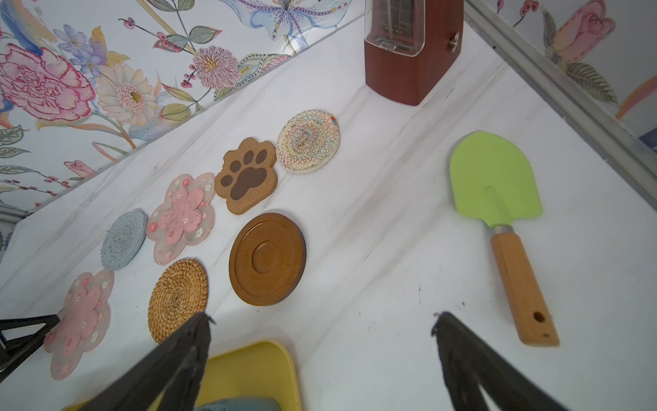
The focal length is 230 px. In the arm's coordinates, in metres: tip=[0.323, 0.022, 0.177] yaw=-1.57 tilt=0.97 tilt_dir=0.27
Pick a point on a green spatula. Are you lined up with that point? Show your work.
Green spatula: at (495, 178)
Where the gripper would land, going straight down: (376, 318)
Error right in the picture ≈ 0.136 m
Error up in the picture ≈ 0.120 m
Picture right, in the arm's axes = (cos(yaw), sin(yaw)) = (cos(-1.57), sin(-1.57)) = (0.001, -1.000)
Picture up, in the arm's axes = (-sin(yaw), cos(yaw)) = (1.000, 0.001)
Move = error right × picture right + error up × picture up = 0.136 × (0.001, -1.000) + 0.120 × (1.000, 0.001) = (0.120, -0.136) m
Goal = tip + move = (0.323, 0.022) + (0.120, -0.136) = (0.443, -0.114) m
Distance to move = √(0.120² + (-0.136)²) = 0.181 m
Lined up (within 0.02 m)? 0.181 ≥ 0.02, so no
